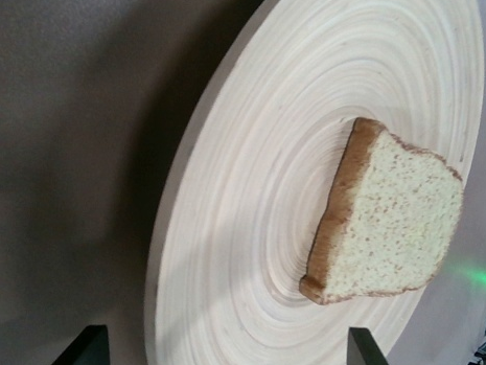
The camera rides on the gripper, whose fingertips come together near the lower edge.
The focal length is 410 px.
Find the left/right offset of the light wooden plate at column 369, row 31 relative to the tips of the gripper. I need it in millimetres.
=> right 72mm
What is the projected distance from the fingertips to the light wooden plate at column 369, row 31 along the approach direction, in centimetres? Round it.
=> roughly 6cm
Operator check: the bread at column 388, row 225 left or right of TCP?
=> right
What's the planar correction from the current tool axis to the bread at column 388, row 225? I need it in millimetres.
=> right 103mm, up 33mm
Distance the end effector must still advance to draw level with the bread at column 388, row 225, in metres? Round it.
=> roughly 0.12m
